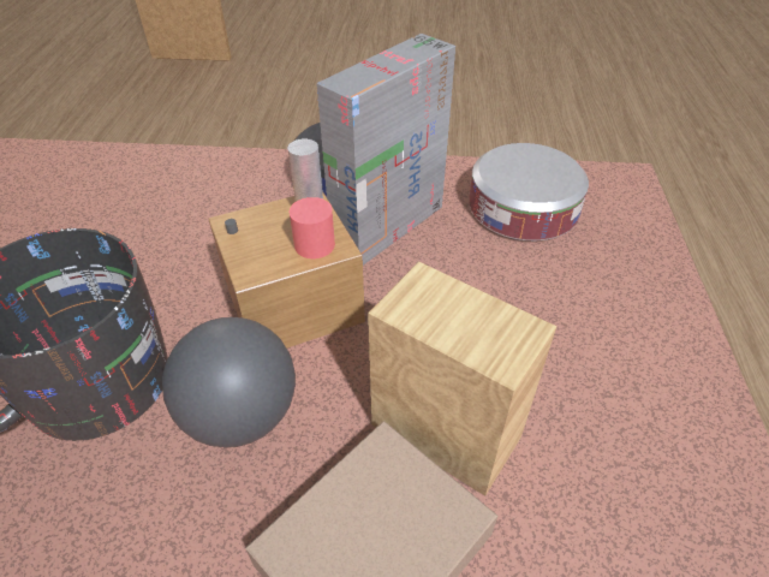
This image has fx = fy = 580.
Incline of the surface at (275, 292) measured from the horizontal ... 90°
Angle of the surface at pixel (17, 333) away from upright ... 4°
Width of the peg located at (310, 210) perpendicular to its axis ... 24mm
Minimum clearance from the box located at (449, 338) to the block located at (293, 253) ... 52mm
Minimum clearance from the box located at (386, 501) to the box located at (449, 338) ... 5mm
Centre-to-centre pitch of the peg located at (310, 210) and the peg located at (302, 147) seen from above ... 30mm
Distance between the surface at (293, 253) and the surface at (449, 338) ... 127mm
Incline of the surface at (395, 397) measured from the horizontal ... 90°
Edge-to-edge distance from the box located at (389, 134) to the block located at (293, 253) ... 5mm
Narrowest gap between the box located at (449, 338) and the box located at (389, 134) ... 98mm
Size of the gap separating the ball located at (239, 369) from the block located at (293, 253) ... 6mm
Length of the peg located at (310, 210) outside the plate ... 25mm
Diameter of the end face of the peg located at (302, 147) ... 17mm
